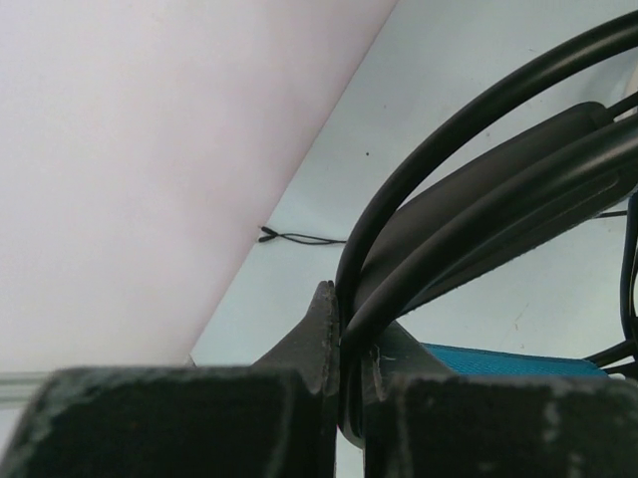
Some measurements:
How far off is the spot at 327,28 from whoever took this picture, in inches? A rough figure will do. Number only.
23
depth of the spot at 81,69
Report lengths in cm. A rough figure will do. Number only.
46
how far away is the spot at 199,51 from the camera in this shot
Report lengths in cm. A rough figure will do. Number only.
51
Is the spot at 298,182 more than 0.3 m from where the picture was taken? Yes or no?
Yes.
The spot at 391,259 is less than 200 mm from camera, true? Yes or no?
Yes.
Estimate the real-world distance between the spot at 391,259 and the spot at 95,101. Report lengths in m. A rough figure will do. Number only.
0.48
